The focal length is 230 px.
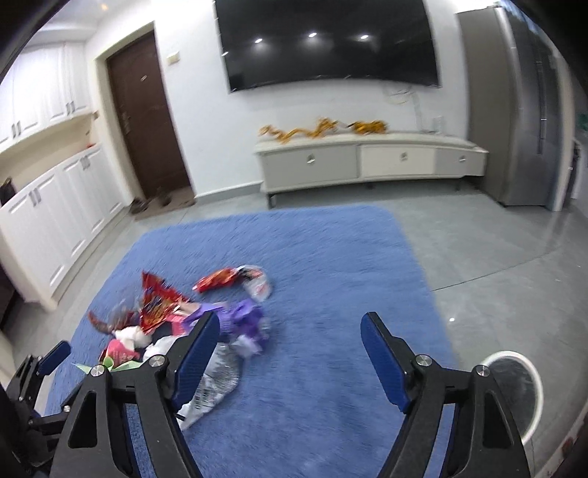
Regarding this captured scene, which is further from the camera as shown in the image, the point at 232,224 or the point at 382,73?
the point at 382,73

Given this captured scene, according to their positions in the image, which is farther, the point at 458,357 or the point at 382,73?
the point at 382,73

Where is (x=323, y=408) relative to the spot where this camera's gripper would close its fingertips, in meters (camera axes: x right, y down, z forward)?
(0.027, 0.096, 0.034)

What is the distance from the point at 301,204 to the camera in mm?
1458

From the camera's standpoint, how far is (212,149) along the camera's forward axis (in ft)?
4.685

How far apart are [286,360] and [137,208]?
94.59 inches

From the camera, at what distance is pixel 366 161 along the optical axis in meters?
1.276

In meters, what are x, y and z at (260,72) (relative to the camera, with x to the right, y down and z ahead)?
(-0.188, -1.144, 1.060)

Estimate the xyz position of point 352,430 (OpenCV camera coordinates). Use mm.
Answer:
(51, 145, 142)

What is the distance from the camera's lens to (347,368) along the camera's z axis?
0.189 m

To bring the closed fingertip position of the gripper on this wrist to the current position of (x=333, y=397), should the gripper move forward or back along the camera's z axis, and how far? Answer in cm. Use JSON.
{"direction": "forward", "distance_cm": 4.0}

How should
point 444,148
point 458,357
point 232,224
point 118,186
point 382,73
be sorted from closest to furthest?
point 232,224 < point 458,357 < point 382,73 < point 444,148 < point 118,186

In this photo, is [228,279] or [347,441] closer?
[347,441]

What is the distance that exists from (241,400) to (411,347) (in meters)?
0.174

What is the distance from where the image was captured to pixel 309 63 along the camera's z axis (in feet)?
3.382

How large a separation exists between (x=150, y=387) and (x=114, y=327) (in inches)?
11.12

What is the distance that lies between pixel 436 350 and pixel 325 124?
1.452m

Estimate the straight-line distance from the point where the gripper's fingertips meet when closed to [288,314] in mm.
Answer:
125

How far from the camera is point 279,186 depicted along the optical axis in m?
1.365

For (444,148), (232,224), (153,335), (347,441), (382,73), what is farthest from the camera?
(444,148)

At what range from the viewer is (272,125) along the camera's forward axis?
134.8cm

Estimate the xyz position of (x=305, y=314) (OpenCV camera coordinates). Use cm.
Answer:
(1.6, 6.5, 24.6)

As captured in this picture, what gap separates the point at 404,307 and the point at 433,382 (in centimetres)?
18.9

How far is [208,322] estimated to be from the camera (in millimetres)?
98

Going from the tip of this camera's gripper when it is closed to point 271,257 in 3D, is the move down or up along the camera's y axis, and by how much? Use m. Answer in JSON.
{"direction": "up", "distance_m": 0.034}

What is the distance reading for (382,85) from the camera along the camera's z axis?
1152mm

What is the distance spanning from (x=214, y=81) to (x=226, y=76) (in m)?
0.125
